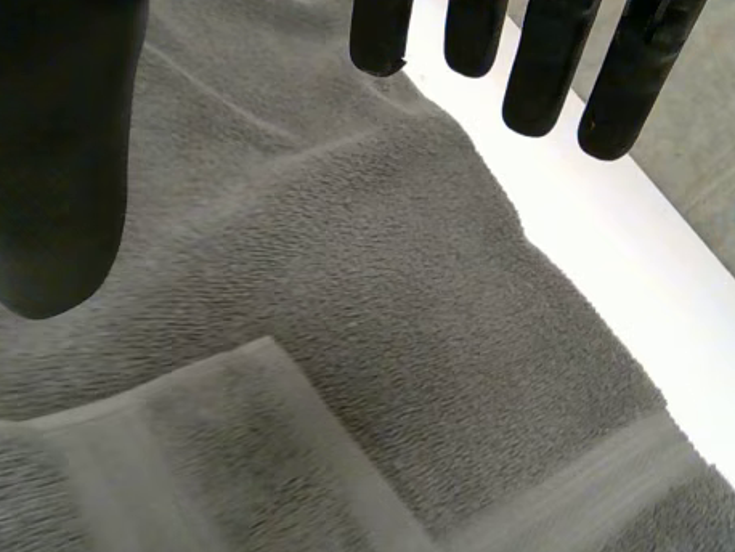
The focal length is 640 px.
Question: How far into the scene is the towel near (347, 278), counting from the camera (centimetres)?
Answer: 32.0 cm

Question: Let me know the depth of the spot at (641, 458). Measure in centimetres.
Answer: 31.6 cm

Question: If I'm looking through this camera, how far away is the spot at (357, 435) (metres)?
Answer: 0.273 m

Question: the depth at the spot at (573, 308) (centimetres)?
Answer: 37.0 cm

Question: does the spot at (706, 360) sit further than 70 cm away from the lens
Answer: no

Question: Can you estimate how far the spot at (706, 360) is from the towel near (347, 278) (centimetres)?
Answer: 35.7 cm

